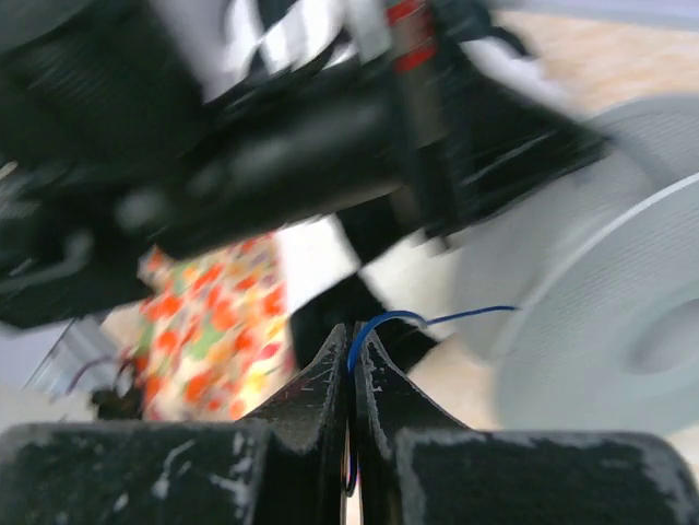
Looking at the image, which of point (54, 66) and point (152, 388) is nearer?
point (54, 66)

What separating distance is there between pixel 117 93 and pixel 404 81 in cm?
8.7

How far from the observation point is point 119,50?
12.7 centimetres

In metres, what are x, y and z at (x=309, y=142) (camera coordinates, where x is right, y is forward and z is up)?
(-0.015, 0.176, 0.044)

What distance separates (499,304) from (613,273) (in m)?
0.07

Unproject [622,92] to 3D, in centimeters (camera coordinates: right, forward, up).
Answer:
(31.7, 53.5, 19.8)

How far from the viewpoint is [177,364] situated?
1.822ft

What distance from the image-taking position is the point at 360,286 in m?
0.42

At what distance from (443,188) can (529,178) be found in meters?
0.05

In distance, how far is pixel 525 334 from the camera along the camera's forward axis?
19.2 centimetres

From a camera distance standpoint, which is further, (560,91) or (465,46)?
(560,91)

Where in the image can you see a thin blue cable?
(388, 317)

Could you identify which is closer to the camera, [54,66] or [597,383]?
[54,66]

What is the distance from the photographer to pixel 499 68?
42.1 cm

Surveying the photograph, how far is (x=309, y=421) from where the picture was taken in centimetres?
7.4

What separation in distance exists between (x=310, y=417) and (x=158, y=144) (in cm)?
11.2

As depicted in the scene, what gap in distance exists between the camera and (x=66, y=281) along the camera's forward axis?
182 millimetres

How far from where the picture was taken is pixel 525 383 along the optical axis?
0.21 meters
